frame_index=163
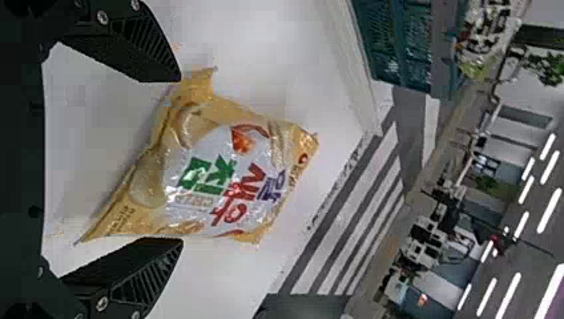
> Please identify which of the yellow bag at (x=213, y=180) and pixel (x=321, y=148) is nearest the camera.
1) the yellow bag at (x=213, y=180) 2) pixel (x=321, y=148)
1
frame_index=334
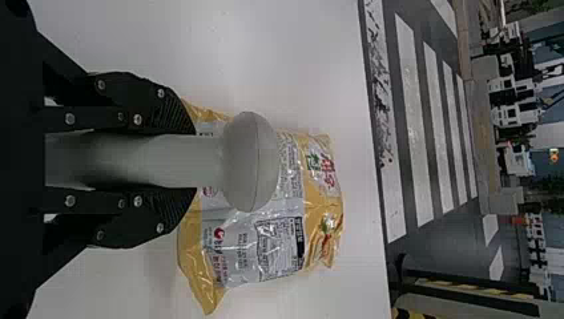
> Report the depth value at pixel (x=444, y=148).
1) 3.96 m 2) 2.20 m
1
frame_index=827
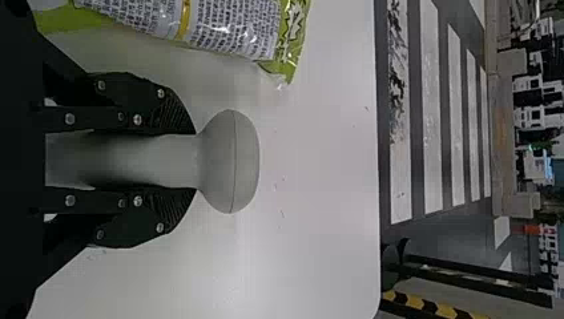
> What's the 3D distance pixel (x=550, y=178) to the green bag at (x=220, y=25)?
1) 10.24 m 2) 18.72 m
1
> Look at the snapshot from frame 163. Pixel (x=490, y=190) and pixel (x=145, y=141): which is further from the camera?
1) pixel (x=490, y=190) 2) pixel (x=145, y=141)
1
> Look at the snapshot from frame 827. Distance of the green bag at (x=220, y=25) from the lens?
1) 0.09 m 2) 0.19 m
2
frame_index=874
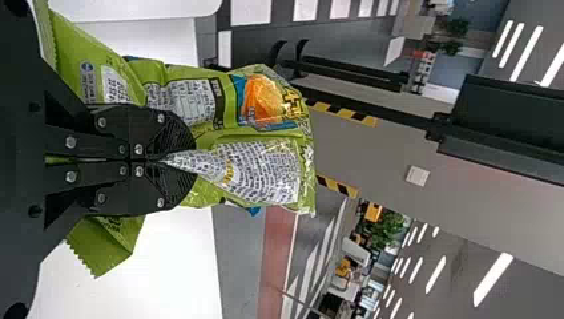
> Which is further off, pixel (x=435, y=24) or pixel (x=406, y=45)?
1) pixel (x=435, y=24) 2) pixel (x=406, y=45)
1
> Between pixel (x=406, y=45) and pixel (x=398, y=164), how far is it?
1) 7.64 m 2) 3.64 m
1
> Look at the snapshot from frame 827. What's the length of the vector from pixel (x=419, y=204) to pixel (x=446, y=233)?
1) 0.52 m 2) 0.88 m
2
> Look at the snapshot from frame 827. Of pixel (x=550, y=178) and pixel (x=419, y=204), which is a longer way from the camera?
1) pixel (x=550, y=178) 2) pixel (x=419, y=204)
1
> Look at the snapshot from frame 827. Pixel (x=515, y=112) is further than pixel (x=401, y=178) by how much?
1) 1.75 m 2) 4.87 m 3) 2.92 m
2
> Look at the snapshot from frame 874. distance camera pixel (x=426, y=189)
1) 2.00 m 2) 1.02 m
1
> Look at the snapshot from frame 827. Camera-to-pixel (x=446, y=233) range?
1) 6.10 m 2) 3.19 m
2
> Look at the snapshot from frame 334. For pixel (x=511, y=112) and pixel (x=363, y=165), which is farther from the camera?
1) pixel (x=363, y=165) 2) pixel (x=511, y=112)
2
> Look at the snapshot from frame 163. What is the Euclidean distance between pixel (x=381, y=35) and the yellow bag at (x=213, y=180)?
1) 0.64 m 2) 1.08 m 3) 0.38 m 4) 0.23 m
3
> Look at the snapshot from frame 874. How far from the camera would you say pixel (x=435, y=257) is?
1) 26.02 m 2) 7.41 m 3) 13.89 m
2
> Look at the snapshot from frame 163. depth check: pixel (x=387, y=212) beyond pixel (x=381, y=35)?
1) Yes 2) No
1
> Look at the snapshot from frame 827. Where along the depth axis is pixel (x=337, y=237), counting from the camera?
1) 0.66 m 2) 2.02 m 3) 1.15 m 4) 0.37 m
4
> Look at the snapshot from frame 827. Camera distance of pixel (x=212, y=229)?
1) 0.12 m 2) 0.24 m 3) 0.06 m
2
